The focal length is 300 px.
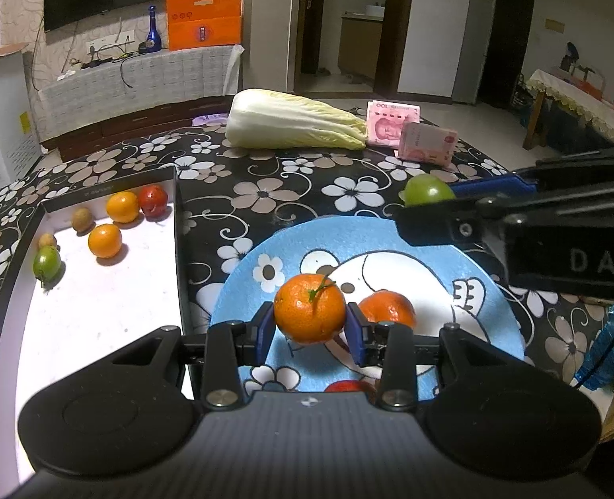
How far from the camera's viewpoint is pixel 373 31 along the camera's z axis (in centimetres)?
239.8

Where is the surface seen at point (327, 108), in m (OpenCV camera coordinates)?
(0.028, -0.198, 0.386)

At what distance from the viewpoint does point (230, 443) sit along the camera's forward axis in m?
0.047

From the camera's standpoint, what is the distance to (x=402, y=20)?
1908mm

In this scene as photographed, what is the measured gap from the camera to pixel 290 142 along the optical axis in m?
0.396

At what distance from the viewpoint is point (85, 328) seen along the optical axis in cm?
17.9

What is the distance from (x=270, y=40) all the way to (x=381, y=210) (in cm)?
200.6

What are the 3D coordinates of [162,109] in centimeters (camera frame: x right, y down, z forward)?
(-82.4, -78.7, 140.9)

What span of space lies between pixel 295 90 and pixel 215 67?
0.844 metres

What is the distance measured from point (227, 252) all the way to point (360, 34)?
10.949 ft

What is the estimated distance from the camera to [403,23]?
193.3 cm

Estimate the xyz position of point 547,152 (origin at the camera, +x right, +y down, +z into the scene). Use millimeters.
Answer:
(2427, -953, 2142)

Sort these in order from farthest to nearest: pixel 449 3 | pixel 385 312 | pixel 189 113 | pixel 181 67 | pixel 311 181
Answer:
pixel 449 3, pixel 189 113, pixel 181 67, pixel 311 181, pixel 385 312

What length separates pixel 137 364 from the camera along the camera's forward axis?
76 millimetres

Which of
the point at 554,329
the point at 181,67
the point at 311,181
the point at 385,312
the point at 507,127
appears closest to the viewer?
the point at 385,312

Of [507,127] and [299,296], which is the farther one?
[507,127]

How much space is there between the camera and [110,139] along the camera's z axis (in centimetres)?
138.1

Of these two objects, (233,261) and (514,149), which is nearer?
(233,261)

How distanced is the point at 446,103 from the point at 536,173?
10.915ft

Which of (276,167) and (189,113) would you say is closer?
(276,167)

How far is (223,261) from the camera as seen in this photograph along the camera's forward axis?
24.9 cm

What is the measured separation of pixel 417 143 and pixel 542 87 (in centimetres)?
239.2

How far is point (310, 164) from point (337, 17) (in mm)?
3484
